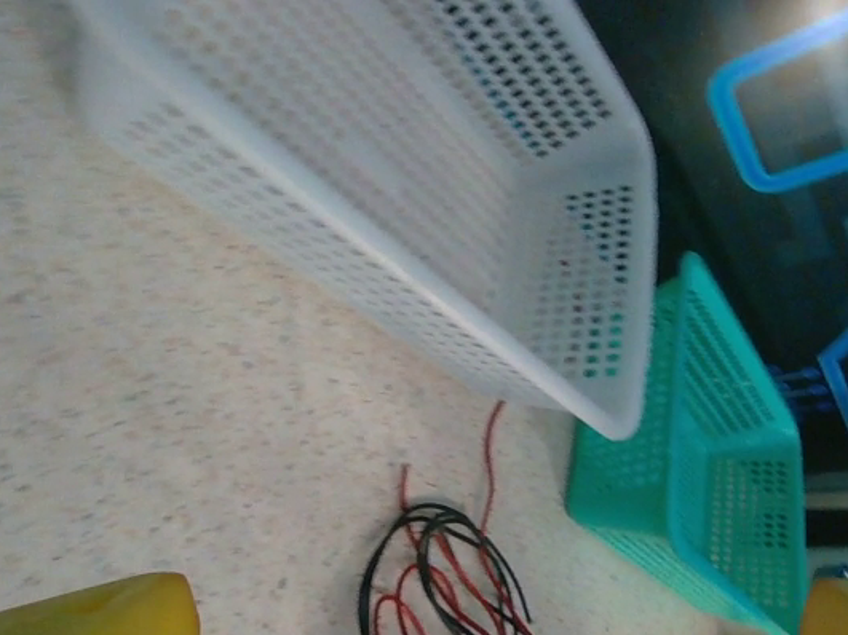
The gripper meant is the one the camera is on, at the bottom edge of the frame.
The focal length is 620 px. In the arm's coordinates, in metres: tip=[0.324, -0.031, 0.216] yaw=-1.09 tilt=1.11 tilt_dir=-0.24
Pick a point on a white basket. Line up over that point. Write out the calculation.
White basket: pixel (443, 155)
Where the gripper would land: (24, 572)
Gap right in the picture ≈ 0.196 m
Gap up in the picture ≈ 0.274 m
Picture right, in the arm's axes = (cos(yaw), sin(yaw)) = (cos(-1.09), sin(-1.09)) = (0.462, -0.887)
Picture up, in the arm's axes = (-sin(yaw), cos(yaw)) = (0.887, 0.462)
Move = gap right × picture right + gap up × picture up = 0.196 × (0.462, -0.887) + 0.274 × (0.887, 0.462) = (0.334, -0.047) m
Target = tip + move = (0.324, -0.031) + (0.334, -0.047) = (0.658, -0.078) m
Distance to move = √(0.334² + (-0.047)²) = 0.337 m
Lined up to begin with (within 0.02 m)? 0.337 ≥ 0.02, so no
